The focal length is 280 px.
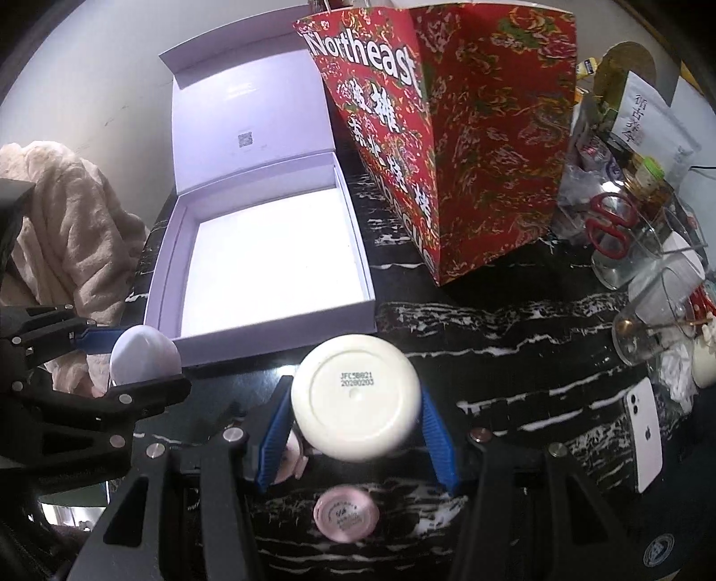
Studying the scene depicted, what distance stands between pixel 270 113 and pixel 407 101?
240 mm

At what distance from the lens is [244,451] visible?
0.070 metres

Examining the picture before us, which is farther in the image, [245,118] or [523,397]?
[245,118]

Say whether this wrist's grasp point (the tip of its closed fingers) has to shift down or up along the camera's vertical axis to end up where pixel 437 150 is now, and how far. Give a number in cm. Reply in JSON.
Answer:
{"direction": "up", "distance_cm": 12.4}

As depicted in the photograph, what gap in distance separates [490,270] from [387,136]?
7.11 inches

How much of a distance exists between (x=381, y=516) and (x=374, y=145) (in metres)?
0.351

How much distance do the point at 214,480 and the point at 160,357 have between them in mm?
103

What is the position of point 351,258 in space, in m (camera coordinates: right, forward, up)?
(-0.004, 0.291, 0.055)

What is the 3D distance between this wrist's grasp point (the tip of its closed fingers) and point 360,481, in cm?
12.5

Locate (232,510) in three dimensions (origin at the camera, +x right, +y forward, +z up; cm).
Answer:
(-2.8, 4.5, -4.6)

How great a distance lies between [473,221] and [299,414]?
218 millimetres

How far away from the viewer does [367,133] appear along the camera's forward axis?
24.9cm

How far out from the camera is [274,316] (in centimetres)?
26.6

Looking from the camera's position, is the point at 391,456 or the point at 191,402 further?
the point at 191,402

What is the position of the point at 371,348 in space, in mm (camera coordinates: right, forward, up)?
(7, 109, -16)

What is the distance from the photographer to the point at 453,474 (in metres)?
0.063

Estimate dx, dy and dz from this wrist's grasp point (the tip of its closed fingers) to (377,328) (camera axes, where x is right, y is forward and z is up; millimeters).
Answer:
(20, 129, 19)

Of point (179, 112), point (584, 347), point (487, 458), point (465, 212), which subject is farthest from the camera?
point (179, 112)

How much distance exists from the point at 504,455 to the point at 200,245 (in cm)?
38.0

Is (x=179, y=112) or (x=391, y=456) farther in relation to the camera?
(x=179, y=112)

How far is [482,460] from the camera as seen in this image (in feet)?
0.207

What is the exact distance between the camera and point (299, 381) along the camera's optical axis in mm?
104

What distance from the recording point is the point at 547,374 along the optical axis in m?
0.222

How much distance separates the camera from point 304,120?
28.4 centimetres

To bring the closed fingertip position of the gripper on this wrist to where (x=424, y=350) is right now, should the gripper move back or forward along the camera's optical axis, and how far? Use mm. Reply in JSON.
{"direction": "forward", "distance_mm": 116}

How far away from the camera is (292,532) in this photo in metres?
0.175

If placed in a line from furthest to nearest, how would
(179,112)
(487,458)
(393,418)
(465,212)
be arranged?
1. (179,112)
2. (465,212)
3. (393,418)
4. (487,458)
